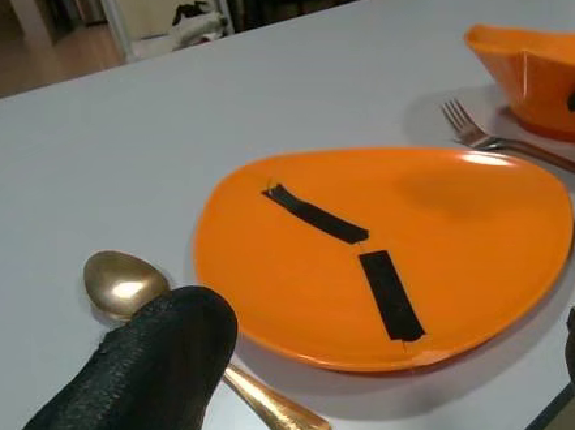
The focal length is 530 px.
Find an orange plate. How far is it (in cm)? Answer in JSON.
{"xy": [472, 227], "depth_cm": 32.6}
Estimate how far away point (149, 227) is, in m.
0.367
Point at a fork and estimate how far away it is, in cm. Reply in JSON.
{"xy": [472, 136], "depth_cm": 42.2}
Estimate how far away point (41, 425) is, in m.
0.061
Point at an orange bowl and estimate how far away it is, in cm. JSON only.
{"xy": [539, 67], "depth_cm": 37.0}
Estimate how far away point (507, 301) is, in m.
0.266
